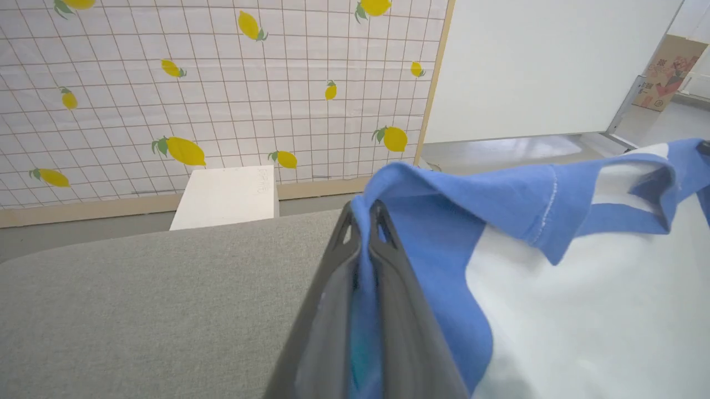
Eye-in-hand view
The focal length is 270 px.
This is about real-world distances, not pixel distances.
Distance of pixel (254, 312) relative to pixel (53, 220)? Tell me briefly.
I'd say 944 mm.
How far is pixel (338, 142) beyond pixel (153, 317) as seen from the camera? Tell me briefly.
About 589 mm further away.
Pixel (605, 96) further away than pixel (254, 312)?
yes
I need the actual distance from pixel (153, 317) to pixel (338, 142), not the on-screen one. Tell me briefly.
Roughly 655 mm.
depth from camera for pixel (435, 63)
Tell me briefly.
Looks like 739 mm.
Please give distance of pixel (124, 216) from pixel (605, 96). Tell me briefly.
Close to 1944 mm.
